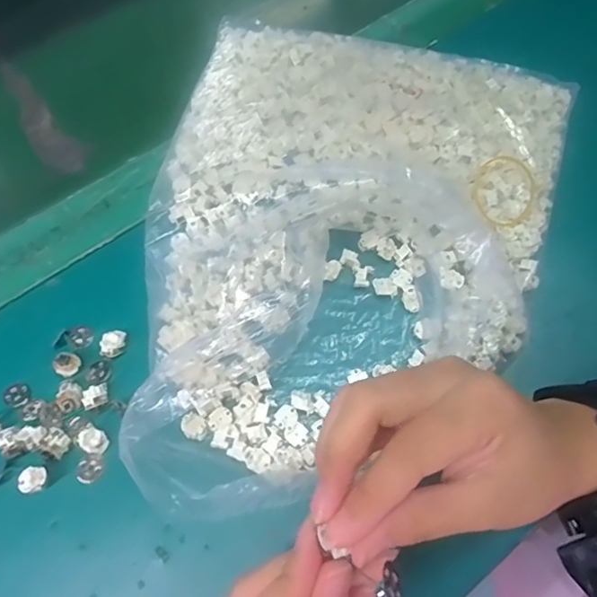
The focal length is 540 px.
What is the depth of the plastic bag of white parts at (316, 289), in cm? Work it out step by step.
Edges: (320, 32), (220, 519)
Physical size ≈ 33.2 cm
Apparent size = √((320 − 220)² + (519 − 32)²) = 497 px
Depth = focal length × physical size ÷ apparent size = 540 × 33.2 ÷ 497 = 36.1 cm
